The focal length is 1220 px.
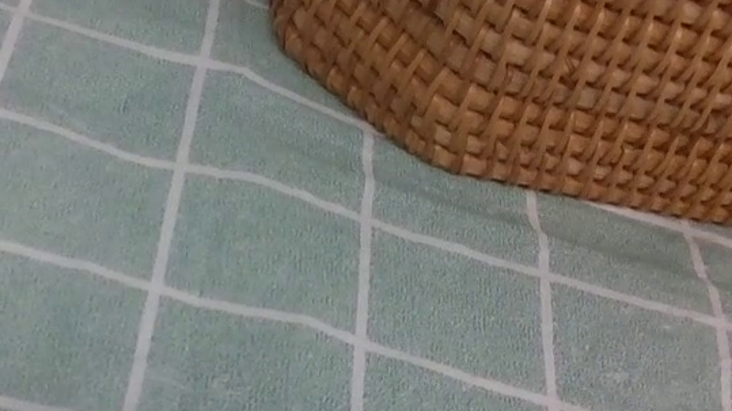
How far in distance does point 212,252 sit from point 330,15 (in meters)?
0.083

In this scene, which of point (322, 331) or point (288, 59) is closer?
point (322, 331)

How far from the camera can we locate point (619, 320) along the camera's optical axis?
0.315 meters

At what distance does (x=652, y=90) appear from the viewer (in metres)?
0.318

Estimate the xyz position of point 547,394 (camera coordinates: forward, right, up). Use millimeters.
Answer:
(286, 42, -44)

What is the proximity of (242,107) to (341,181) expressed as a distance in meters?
0.033

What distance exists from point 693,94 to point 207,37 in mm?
128

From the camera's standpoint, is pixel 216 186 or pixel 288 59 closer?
pixel 216 186

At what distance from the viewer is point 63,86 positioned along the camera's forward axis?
29.9 cm

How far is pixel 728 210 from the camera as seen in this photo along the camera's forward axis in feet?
1.161

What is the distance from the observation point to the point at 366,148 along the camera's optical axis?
32.7cm

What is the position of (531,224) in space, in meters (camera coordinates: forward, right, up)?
(0.330, 0.043, -0.005)

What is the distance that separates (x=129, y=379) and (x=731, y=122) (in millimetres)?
175

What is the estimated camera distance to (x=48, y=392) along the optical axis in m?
0.233

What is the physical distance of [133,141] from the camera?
29.4 cm

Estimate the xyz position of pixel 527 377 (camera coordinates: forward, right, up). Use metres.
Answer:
(0.287, 0.037, -0.040)

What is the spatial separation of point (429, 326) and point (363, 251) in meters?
0.025

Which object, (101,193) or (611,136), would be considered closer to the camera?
(101,193)

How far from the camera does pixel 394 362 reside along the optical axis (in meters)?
0.275

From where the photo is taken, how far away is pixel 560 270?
320 mm

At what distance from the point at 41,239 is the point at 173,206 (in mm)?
35
